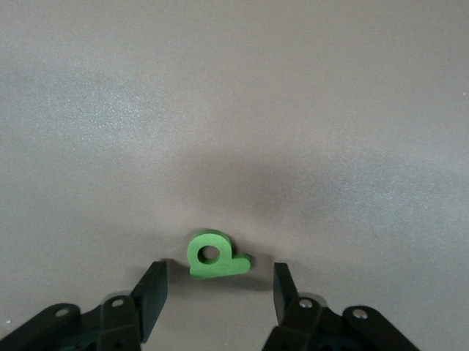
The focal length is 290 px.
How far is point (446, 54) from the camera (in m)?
0.152
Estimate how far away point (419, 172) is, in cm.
15.8
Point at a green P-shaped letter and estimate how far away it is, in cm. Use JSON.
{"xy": [225, 265], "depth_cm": 15.3}
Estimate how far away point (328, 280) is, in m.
0.162
